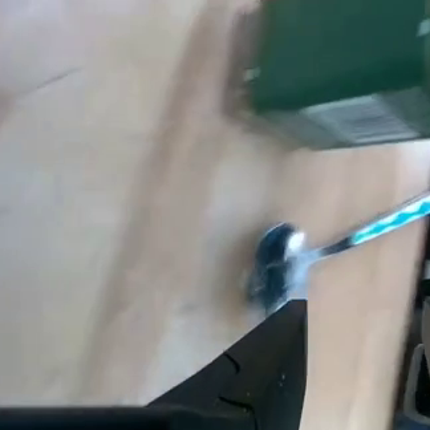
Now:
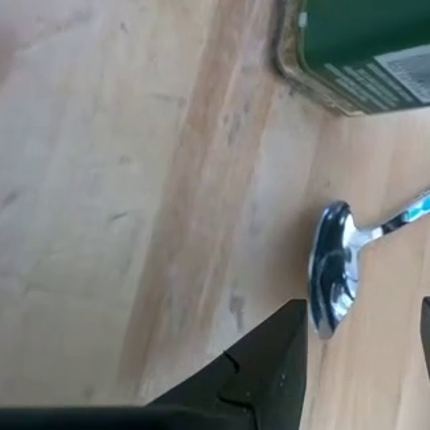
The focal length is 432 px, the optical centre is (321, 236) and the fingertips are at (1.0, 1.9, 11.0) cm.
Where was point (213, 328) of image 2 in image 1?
[166, 331]
